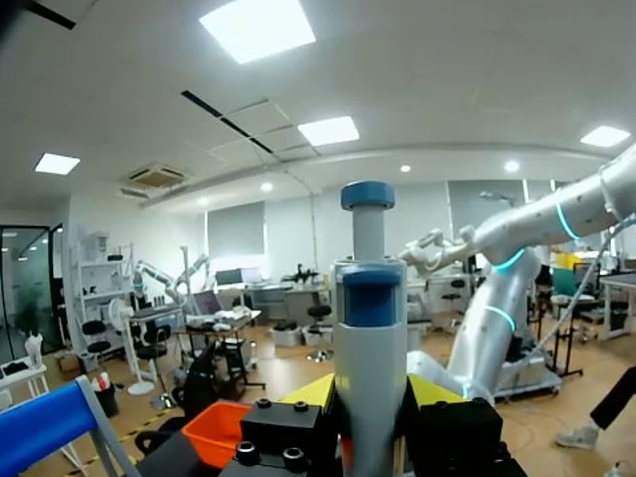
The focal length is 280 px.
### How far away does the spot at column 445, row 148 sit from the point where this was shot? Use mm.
In camera coordinates, the spot at column 445, row 148 has a depth of 3391 mm.

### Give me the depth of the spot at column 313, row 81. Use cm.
Seen from the camera, the spot at column 313, row 81 lies at a depth of 213.4 cm.

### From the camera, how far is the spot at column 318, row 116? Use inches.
Relative to the camera, the spot at column 318, row 116 sits at a depth of 109.0 in.

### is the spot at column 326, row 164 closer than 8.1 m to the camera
yes

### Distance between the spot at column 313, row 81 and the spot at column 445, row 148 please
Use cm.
The straight-line distance between the spot at column 313, row 81 and the spot at column 445, row 148 is 214.4 cm.

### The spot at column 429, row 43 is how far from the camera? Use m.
From the viewpoint of this photo, the spot at column 429, row 43 is 1.560 m away.

